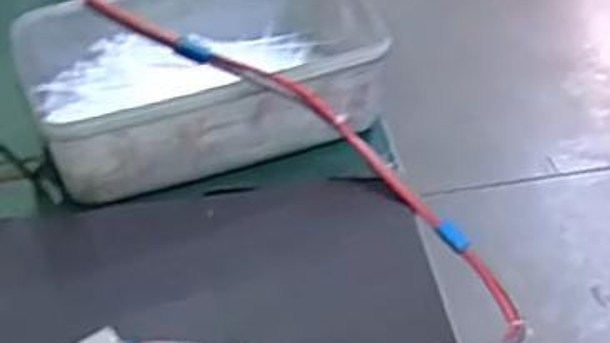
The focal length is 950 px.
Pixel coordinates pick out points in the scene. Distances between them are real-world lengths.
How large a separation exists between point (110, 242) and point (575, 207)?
121.3cm

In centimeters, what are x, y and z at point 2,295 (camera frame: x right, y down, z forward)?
(-16.5, 6.8, 52.4)

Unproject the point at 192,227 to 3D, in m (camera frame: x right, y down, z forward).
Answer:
(-0.066, 0.032, 0.557)

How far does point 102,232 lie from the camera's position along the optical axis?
21.85 inches

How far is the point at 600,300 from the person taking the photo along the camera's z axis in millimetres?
1440

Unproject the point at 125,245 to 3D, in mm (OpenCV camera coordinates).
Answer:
(-102, 42, 547)

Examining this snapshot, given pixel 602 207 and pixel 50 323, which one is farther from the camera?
pixel 602 207

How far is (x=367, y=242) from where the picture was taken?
1.776 feet

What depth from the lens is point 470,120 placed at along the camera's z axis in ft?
6.731

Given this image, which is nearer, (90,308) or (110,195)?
(90,308)

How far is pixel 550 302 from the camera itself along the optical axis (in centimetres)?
143.4

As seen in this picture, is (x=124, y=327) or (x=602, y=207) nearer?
(x=124, y=327)

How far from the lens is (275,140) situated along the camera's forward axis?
58.8 cm

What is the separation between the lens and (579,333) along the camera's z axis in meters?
1.400

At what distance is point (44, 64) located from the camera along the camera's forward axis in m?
0.654

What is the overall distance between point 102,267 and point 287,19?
24.4cm

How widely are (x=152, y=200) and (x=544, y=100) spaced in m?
1.667

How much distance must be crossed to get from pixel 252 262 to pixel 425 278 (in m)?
0.097

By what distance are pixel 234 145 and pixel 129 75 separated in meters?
0.119

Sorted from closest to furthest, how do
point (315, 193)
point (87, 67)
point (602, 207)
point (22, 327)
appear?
1. point (22, 327)
2. point (315, 193)
3. point (87, 67)
4. point (602, 207)

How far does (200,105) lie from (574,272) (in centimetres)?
106.0

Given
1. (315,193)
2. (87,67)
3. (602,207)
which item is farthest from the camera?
(602,207)

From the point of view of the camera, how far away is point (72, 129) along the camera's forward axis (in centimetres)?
53.0
